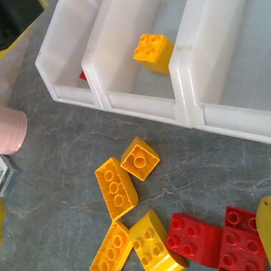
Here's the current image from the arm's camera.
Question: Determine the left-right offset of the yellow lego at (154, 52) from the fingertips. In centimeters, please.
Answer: 2.6 centimeters right

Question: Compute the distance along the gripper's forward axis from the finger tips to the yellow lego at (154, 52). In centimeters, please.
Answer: 21.2 centimeters

